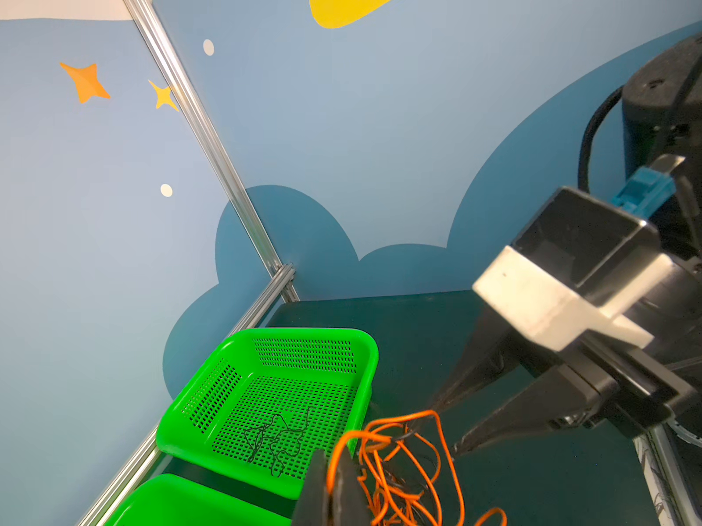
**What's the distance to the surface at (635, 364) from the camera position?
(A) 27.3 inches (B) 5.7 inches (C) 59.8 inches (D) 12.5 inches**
(B) 5.7 inches

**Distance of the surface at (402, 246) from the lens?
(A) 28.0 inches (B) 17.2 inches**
(A) 28.0 inches

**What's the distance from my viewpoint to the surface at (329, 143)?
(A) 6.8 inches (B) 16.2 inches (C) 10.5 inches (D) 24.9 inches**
(D) 24.9 inches

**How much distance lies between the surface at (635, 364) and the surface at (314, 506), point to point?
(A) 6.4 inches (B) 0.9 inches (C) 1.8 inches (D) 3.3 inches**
(A) 6.4 inches

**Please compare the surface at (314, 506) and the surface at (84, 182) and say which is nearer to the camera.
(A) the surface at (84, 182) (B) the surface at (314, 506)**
(B) the surface at (314, 506)

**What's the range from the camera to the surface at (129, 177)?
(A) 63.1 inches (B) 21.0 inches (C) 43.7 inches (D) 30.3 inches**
(B) 21.0 inches

